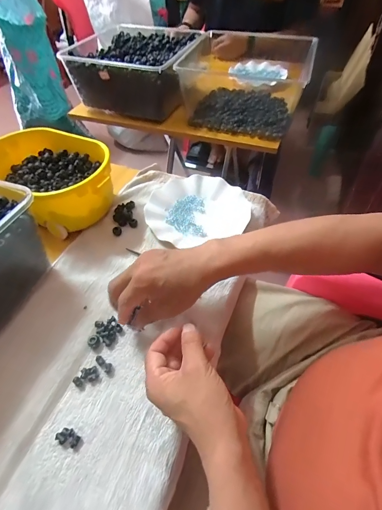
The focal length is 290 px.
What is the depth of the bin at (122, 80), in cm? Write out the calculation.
Edges: (60, 51), (187, 50)
Real span: about 35.8 cm
Span in the image = sqrt((187 - 60)^2 + (51 - 50)^2) = 127 px
Distance from the camera = focal length * real span / span in the image = 290 * 35.8 / 127 = 81.7 cm
